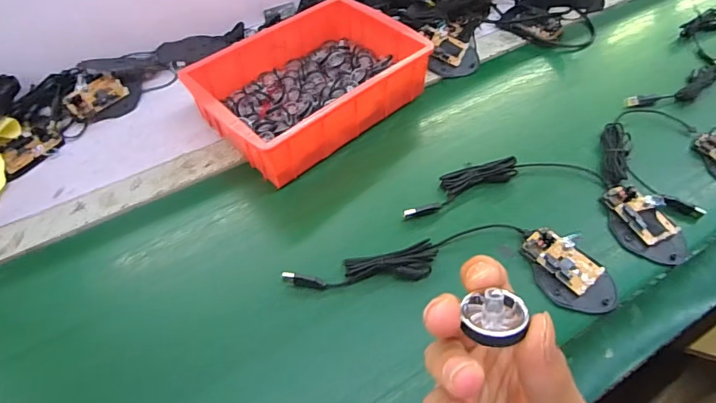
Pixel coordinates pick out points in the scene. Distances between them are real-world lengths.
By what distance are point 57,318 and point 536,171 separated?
581mm

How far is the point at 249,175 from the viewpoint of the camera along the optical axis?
0.583 metres

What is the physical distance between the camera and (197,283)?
1.589ft

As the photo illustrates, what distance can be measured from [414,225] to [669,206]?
0.306 meters

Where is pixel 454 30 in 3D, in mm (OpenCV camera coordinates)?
(164, -289, 755)

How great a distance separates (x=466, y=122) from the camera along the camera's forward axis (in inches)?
24.72

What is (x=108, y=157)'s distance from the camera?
0.598m

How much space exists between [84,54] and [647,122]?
2.696 ft

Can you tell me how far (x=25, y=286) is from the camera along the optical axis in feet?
1.608

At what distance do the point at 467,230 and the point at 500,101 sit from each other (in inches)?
9.65

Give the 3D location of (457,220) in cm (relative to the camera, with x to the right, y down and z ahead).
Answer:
(11.8, 2.3, 52.7)

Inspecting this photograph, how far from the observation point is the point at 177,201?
563 millimetres

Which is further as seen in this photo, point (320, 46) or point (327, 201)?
point (320, 46)

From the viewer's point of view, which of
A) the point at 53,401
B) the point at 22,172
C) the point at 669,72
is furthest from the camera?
the point at 669,72

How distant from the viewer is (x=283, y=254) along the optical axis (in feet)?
1.718

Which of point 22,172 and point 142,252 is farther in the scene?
point 22,172

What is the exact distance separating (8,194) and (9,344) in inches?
8.45

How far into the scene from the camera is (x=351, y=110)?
1.865ft

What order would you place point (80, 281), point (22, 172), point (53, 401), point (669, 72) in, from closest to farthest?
point (53, 401) < point (80, 281) < point (22, 172) < point (669, 72)

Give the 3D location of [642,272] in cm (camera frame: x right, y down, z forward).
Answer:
(31.5, 7.9, 49.2)

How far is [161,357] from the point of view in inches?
17.56

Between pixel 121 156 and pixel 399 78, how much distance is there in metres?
0.393
